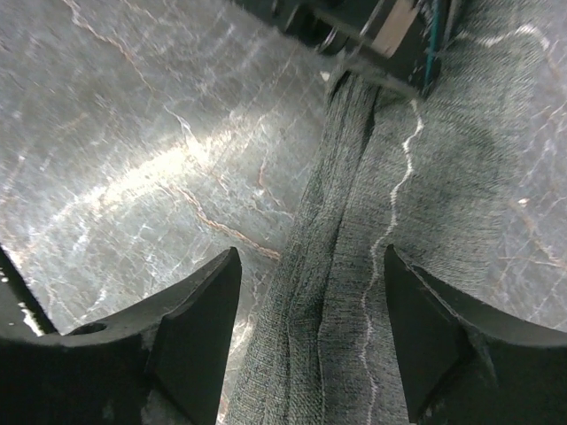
[request] Kindly provide the distance between the napkin at [359, 266] and the point at [447, 34]. Report lengths in inches.
[reply] 3.8 in.
[request] Is the napkin at [359, 266] less than 20 in from the camera? True or false?
[reply] True.
[request] the point at [447, 34] vs the point at [180, 246], which is further away
[reply] The point at [180, 246].
[request] What depth does the camera see the point at [485, 29] at in inches?
[reply] 6.0 in.
